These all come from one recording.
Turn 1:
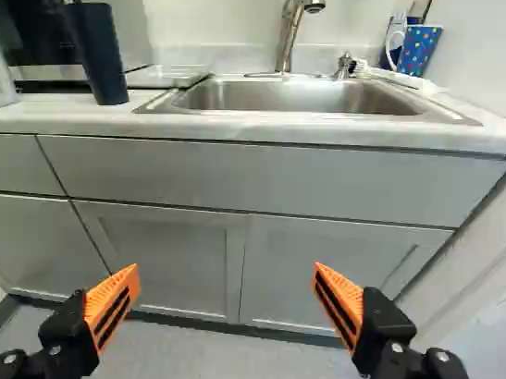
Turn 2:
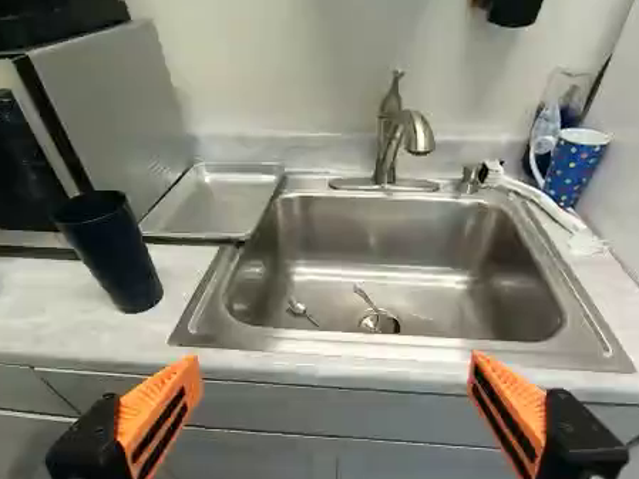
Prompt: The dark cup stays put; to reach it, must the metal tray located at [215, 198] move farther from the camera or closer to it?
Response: closer

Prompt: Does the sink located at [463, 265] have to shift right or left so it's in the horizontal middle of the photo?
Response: left

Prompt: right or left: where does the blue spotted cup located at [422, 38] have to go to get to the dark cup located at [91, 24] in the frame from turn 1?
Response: left

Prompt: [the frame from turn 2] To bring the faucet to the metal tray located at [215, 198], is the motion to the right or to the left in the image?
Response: left

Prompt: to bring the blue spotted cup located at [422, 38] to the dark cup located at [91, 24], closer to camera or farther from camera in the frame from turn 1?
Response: closer

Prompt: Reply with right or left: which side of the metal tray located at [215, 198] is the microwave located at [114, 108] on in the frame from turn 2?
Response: left

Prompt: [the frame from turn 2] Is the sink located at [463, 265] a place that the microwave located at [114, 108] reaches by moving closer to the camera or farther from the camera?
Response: farther

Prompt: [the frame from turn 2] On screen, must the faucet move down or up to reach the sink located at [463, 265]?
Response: down

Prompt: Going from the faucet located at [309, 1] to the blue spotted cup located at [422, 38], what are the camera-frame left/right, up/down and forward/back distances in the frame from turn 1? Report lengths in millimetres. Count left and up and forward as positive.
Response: [-333, -1, +82]

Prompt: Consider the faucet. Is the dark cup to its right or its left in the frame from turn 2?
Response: left

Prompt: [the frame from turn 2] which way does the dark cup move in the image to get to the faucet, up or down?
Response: up

